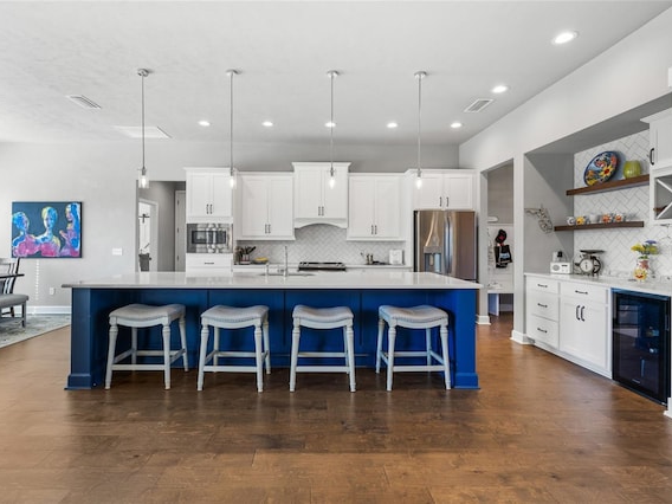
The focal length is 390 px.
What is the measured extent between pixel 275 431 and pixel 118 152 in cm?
583

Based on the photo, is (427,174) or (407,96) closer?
(407,96)

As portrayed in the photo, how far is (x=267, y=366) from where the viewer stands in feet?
11.5

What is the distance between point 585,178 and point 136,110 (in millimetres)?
5381

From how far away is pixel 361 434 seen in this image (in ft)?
7.97

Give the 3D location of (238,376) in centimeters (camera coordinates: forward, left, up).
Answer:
(347, 87, -111)

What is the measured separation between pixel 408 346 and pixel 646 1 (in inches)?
124

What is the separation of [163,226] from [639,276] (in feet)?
24.4

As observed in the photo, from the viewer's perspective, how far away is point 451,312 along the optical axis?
346 cm

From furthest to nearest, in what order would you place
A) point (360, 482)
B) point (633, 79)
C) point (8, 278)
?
point (8, 278) > point (633, 79) > point (360, 482)

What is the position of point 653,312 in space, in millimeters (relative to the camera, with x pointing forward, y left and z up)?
(2983, -2367, -454)

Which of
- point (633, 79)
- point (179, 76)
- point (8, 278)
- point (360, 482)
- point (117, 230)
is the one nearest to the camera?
point (360, 482)

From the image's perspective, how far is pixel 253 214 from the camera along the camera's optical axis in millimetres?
6133

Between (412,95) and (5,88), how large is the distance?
441cm

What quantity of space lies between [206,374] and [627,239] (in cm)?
437

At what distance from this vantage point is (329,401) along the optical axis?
293 cm

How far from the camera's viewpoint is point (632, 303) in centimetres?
318

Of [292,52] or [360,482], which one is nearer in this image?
[360,482]

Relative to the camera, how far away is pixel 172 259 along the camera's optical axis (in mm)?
8083

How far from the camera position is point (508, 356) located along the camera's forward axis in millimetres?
4190

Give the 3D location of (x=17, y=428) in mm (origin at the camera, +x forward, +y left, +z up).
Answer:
(2458, 2033, -1127)

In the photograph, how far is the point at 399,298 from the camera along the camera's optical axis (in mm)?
3715

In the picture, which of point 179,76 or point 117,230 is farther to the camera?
point 117,230
